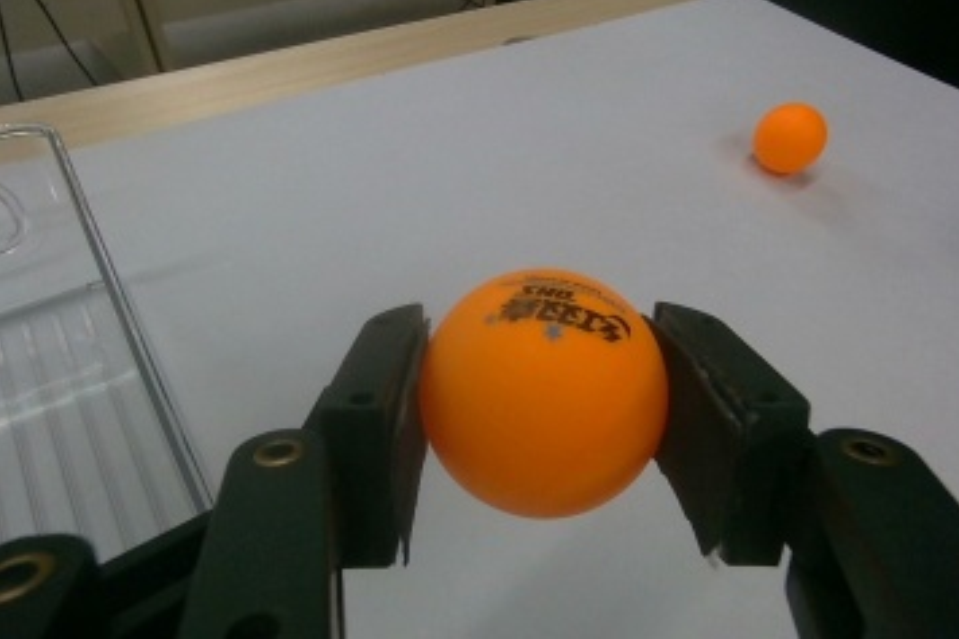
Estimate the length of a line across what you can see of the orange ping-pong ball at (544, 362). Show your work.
Real size ≈ 3.5 cm
Edges: (544, 270), (544, 516)
Size in the image = 516 - 270 = 246 px
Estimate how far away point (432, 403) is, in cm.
8.1
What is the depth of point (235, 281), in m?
0.258
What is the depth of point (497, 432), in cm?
7.4
